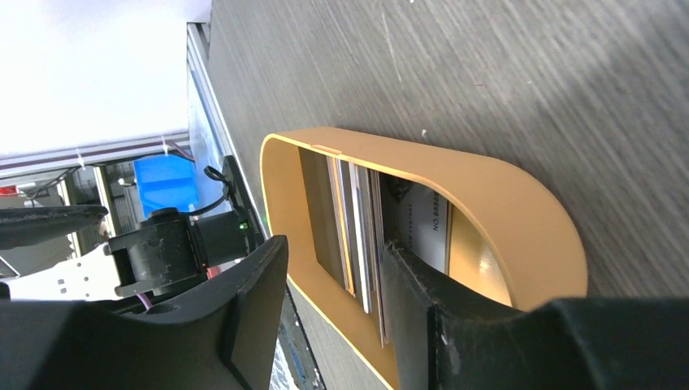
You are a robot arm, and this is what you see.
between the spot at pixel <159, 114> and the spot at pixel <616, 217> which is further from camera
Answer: The spot at pixel <159, 114>.
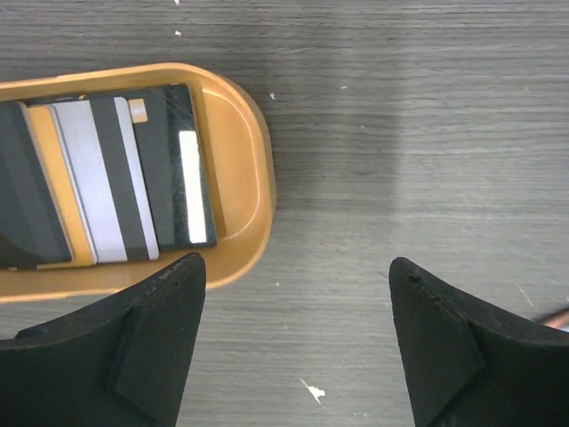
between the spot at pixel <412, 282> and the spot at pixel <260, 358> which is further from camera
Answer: The spot at pixel <260, 358>.
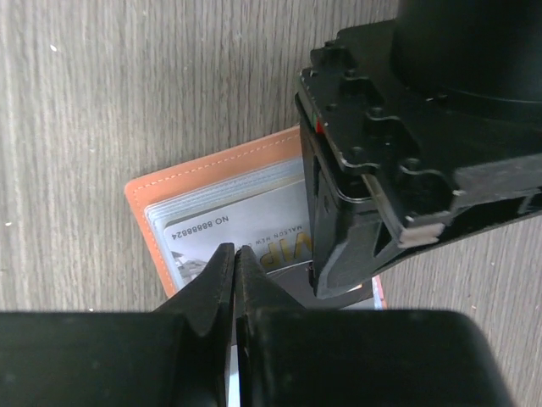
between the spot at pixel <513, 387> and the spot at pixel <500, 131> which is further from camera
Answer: The spot at pixel <513, 387>.
